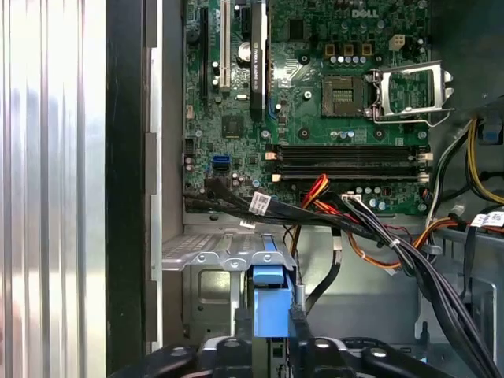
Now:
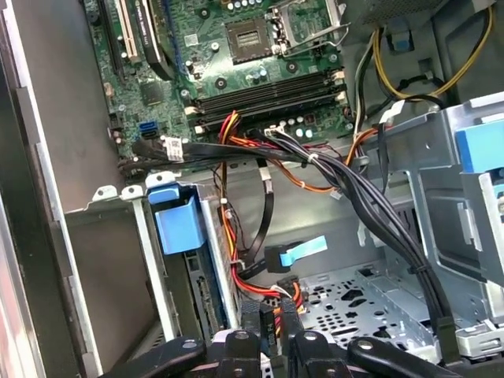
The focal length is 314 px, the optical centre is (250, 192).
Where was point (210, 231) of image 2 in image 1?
hidden
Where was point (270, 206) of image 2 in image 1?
[334, 275]
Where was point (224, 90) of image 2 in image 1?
[306, 141]
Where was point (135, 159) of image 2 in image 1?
[202, 191]
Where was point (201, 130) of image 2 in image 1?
[277, 179]
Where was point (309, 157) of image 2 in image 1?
[391, 242]
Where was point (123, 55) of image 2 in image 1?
[214, 82]
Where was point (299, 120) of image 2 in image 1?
[376, 190]
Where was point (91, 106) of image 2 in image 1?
[173, 129]
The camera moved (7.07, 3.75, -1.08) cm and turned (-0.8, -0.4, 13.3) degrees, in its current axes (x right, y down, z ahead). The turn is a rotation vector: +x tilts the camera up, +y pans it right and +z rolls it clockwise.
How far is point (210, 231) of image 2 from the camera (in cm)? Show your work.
Match in image 1: hidden, so can't triangulate
Depth by eye ≈ 19.3 cm
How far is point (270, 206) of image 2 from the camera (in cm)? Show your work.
Match in image 1: (334, 275)
Lens distortion: small
Without the rotation = (334, 275) rotated by (0.8, 0.4, -13.3) degrees = (352, 249)
Shift in x = 352 - 270 = 82 px
Pixels from centre = 352 - 250 = 102 px
Depth = (focal length · move right - pixels from centre · move ahead) / shift = (314 · 7.07 - 102 · (-1.08)) / 82 = (2219.98 - (-110.16)) / 82 = 2330.14 / 82 = 28.4 cm
